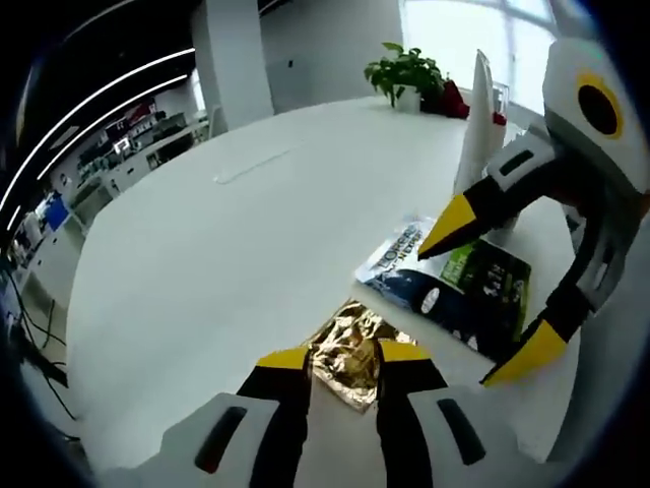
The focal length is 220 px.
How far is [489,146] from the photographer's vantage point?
5.76 inches

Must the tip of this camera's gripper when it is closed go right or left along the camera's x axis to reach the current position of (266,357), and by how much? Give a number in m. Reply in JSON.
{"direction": "left", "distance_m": 0.026}

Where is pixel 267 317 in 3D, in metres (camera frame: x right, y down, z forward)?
(-0.050, 0.059, 0.161)

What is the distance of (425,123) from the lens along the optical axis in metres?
0.615

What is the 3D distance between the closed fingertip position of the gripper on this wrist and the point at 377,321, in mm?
47

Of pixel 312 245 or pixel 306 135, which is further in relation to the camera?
pixel 306 135

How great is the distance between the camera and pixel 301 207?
26.8 cm

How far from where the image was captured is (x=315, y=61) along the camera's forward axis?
217.4 centimetres

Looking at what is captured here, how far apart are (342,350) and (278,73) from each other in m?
3.770

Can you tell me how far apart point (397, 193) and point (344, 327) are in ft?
0.643

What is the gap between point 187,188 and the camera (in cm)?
38.5

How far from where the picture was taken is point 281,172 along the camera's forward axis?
1.183ft

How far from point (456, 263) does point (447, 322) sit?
0.062 metres

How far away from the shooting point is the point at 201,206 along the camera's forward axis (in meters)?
0.310

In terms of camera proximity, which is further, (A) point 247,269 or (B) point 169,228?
(B) point 169,228

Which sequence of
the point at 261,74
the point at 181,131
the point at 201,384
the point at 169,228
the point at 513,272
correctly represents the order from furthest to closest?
the point at 261,74, the point at 181,131, the point at 169,228, the point at 513,272, the point at 201,384

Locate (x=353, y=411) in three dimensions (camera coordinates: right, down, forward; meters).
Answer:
(0.015, 0.105, 0.104)

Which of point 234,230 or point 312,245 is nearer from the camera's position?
point 312,245

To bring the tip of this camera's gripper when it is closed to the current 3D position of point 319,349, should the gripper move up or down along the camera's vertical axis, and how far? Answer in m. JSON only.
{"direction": "down", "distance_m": 0.024}

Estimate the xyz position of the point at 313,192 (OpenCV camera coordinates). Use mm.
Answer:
(-23, -71, 293)

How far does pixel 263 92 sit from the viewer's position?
7.516ft

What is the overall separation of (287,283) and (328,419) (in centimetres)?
11.8

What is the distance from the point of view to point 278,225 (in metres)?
0.247

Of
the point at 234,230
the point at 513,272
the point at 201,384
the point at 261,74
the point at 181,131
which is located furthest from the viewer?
the point at 261,74

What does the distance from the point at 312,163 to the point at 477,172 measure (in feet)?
0.940

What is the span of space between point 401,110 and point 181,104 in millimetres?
4999

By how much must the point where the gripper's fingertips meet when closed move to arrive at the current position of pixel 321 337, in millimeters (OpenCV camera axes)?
(-3, 17, 22)
